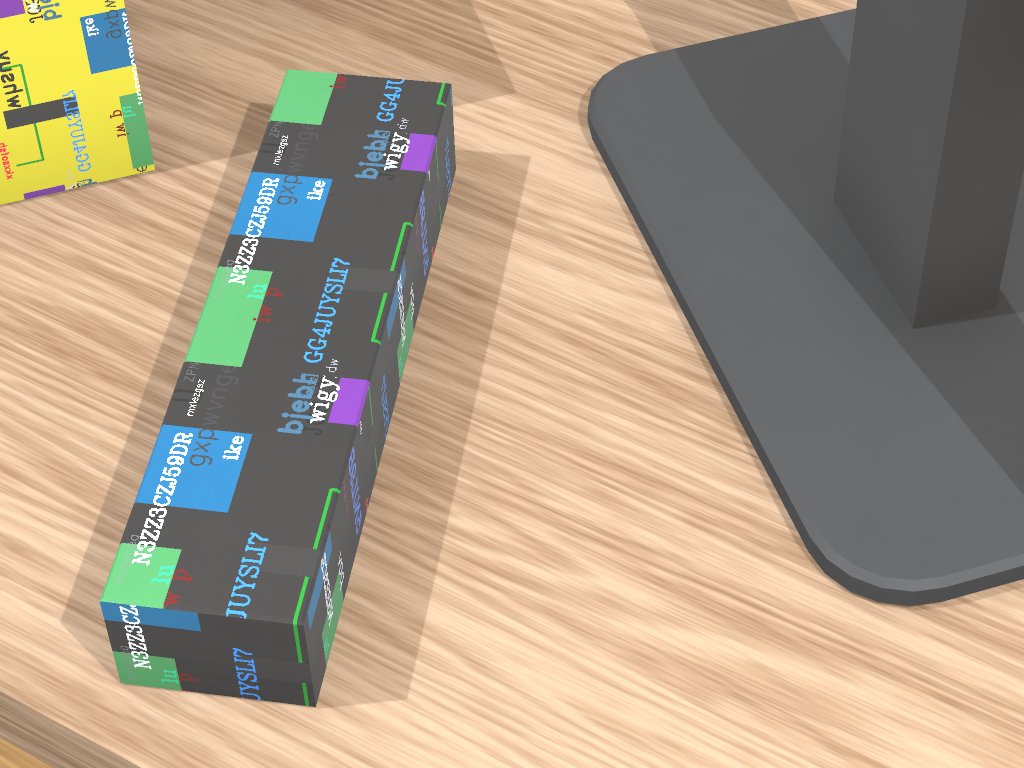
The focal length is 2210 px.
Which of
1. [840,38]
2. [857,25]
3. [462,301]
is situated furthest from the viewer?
[840,38]

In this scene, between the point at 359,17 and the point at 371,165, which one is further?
the point at 359,17

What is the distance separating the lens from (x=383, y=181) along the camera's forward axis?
61.7cm

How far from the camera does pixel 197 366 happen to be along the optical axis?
1.871 ft

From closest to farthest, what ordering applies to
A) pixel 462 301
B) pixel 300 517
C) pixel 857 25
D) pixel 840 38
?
pixel 300 517
pixel 857 25
pixel 462 301
pixel 840 38

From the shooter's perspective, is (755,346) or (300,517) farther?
(755,346)

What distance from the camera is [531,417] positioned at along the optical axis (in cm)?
60.3

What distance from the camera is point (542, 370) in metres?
0.615

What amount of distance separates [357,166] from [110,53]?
0.268 feet

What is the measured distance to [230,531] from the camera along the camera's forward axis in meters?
0.533

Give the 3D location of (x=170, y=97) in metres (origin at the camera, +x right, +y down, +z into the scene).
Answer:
(-0.108, -0.090, 0.697)

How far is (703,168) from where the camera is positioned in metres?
0.655

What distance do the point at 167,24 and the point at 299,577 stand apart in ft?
0.869

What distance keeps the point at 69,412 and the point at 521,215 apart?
5.75 inches

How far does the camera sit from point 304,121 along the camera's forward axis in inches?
24.99

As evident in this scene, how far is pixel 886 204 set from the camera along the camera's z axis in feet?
1.988

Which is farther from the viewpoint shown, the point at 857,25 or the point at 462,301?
the point at 462,301

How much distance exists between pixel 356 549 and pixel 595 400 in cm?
8.2

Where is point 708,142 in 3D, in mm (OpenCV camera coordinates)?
(59, -72, 663)

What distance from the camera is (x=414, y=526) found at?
57.8 centimetres

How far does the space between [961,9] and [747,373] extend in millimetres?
119

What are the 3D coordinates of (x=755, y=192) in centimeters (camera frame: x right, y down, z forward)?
(7.1, -5.6, 64.8)

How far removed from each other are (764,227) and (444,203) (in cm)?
9.5
